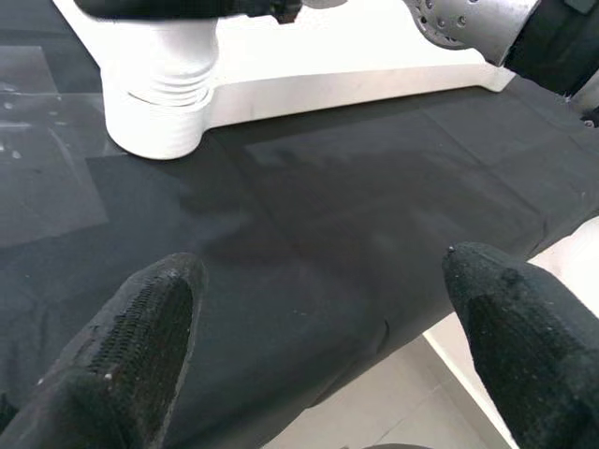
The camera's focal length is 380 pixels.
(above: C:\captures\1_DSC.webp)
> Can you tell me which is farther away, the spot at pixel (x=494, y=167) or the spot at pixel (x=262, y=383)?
spot at pixel (x=494, y=167)
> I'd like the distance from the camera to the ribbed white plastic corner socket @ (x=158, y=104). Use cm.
20.6
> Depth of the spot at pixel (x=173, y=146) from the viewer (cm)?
23.3
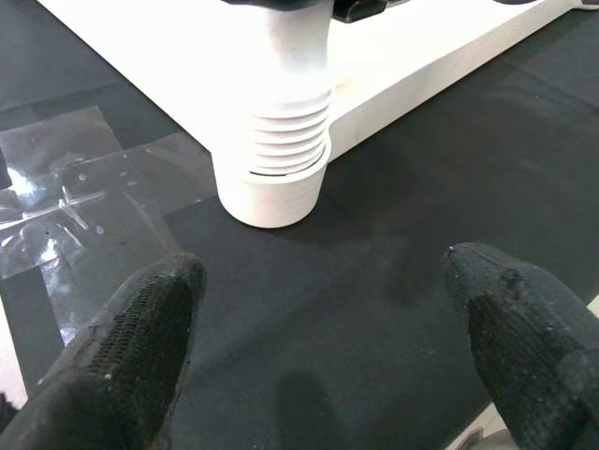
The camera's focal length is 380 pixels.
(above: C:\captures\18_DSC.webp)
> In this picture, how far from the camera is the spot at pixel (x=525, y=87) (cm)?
31.0
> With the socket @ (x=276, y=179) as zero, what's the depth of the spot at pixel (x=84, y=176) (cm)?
4.4
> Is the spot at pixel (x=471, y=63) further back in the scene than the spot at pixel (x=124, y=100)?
Yep.
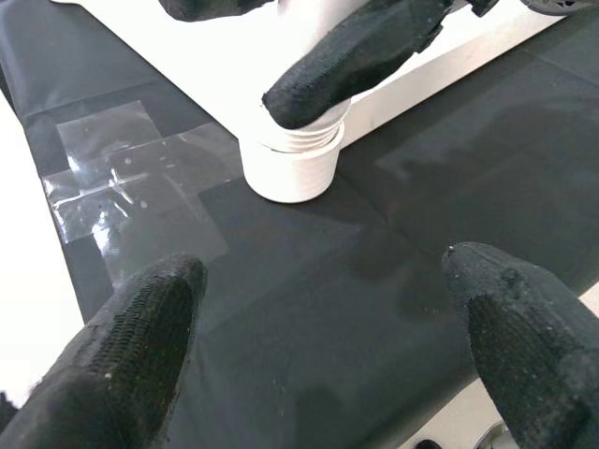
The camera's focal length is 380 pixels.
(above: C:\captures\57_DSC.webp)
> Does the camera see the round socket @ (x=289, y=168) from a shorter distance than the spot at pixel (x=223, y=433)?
Nope.
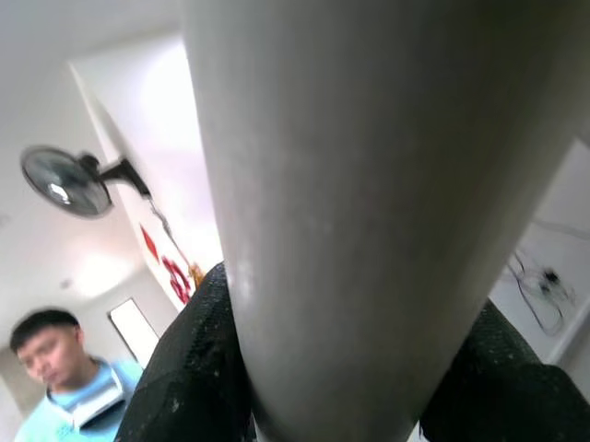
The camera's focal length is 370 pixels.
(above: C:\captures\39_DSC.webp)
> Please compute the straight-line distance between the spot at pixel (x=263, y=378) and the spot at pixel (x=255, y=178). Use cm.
3.3
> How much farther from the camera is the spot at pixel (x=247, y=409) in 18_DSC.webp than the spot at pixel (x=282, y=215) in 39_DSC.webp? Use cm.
9.4
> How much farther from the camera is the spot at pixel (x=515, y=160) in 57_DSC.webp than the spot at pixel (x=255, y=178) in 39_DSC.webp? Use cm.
21.1
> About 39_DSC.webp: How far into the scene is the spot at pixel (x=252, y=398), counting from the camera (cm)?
6.8
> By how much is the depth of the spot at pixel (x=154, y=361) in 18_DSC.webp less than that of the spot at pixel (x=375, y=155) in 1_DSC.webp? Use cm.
26.3
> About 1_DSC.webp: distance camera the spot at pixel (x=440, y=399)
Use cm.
103.9
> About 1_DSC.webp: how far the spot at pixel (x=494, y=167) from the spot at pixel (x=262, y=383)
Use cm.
33.1
